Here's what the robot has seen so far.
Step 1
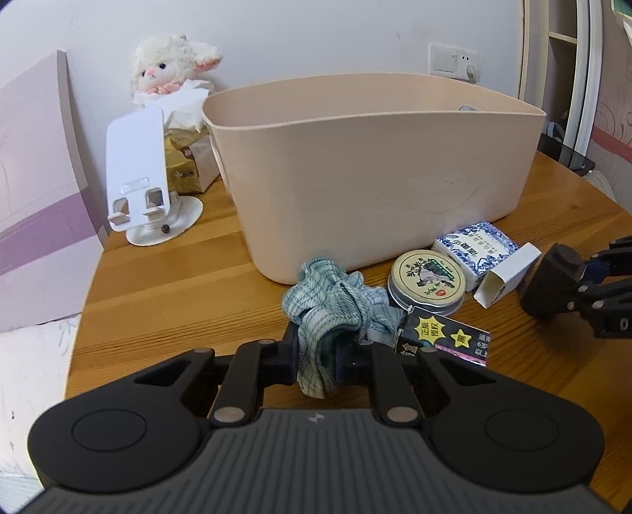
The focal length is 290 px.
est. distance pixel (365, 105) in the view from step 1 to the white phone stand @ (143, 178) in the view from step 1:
26 cm
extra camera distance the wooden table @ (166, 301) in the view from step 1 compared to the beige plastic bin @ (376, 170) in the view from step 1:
6 cm
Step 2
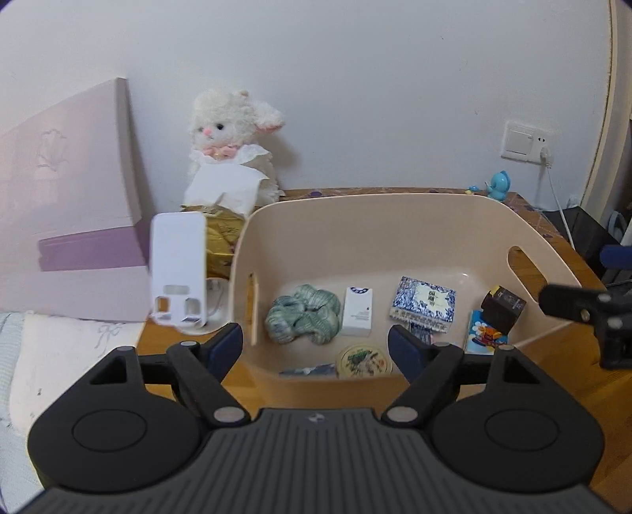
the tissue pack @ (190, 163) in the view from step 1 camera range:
31 cm
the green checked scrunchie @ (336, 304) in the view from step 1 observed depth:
13 cm
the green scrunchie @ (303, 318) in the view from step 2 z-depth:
29 cm
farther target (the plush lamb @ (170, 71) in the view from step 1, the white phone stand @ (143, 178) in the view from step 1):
The plush lamb
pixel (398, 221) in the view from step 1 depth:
18 cm
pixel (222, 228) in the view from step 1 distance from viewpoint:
27 cm
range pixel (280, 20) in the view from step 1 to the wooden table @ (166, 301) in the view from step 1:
53 cm
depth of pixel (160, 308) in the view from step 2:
28 cm
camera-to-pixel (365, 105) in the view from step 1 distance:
32 cm
